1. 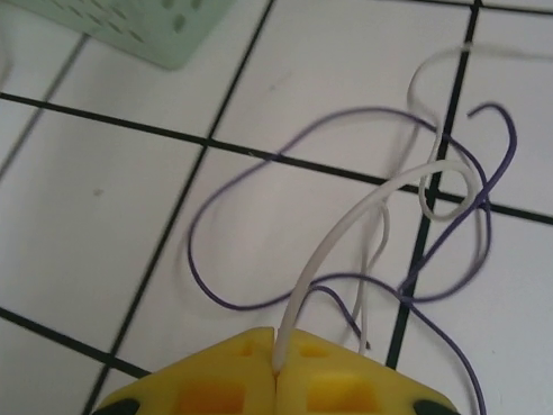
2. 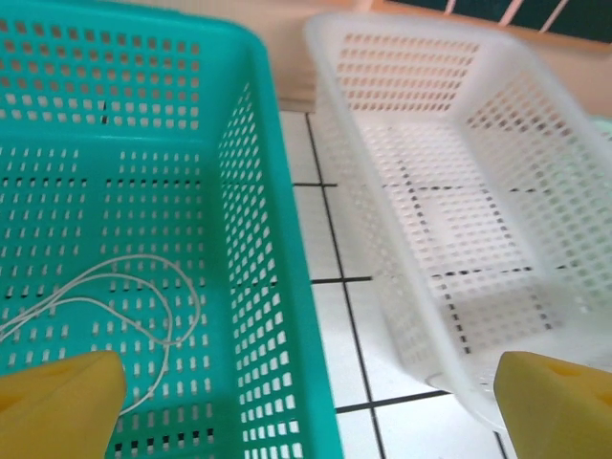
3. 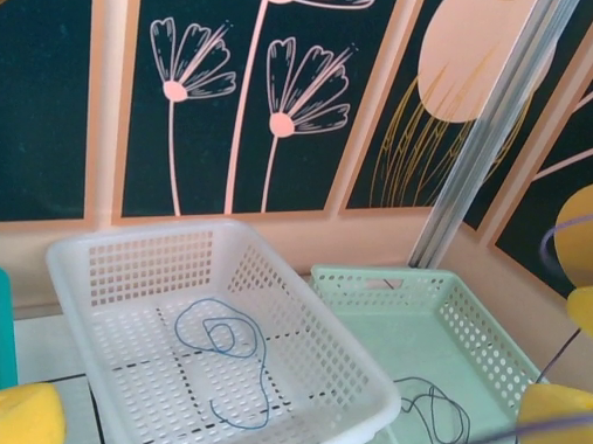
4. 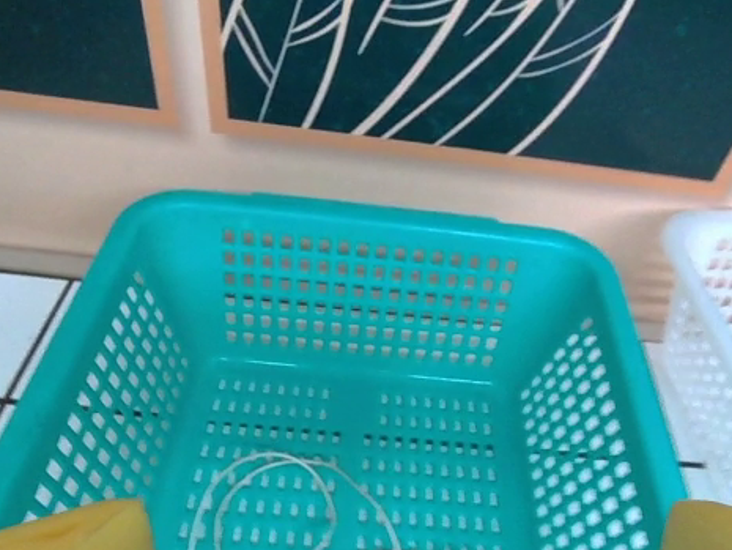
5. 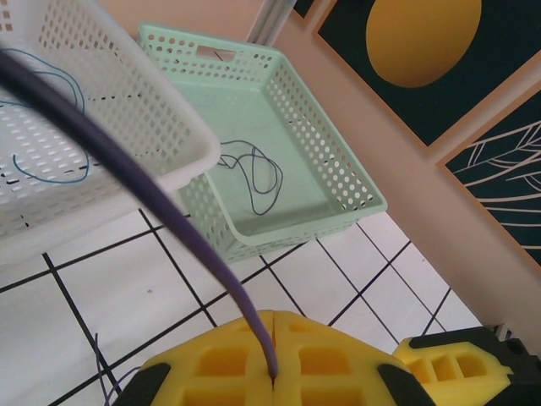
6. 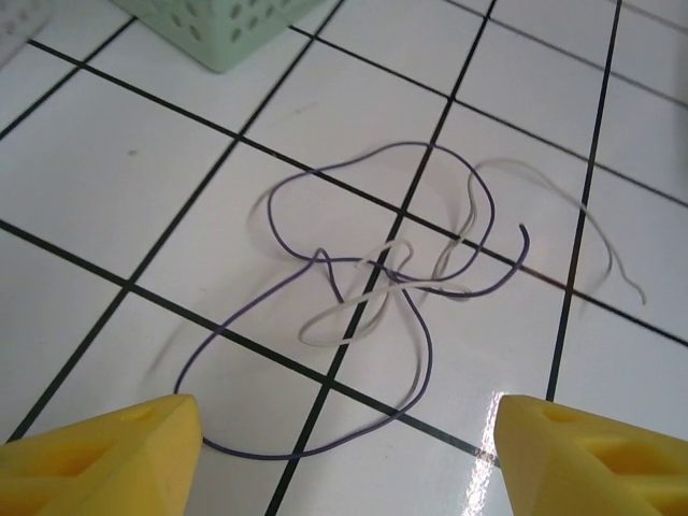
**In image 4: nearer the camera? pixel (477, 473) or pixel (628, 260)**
pixel (477, 473)

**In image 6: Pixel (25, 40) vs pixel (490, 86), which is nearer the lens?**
pixel (25, 40)

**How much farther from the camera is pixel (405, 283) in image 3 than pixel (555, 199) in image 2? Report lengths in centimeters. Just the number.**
33.1

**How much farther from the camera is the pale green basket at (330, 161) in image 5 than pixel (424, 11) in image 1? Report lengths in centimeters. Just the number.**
31.5

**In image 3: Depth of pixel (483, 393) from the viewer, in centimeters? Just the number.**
63.3

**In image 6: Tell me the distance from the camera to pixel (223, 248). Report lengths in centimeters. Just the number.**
20.6

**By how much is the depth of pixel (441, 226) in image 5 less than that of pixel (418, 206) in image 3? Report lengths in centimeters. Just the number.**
23.9

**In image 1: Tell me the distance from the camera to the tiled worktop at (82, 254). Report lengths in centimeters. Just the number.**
19.2

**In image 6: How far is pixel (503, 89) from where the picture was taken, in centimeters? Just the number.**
29.1

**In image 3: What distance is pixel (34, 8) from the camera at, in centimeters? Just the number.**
40.9

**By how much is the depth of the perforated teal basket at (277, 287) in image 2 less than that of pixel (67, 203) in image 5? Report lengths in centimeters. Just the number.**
12.2

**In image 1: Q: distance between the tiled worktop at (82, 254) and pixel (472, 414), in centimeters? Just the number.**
16.1

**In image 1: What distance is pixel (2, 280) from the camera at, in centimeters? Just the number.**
19.5

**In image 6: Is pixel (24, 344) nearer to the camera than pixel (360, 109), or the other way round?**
pixel (24, 344)

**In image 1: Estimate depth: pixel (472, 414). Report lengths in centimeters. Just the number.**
14.5

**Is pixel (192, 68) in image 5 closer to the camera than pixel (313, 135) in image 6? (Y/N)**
N

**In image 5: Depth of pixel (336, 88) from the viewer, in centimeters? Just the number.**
65.9

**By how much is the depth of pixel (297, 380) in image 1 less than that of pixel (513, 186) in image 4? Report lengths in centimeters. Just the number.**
33.1

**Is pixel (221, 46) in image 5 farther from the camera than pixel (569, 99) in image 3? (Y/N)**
N

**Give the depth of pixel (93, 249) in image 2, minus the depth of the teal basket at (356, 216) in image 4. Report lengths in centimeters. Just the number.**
-6.2

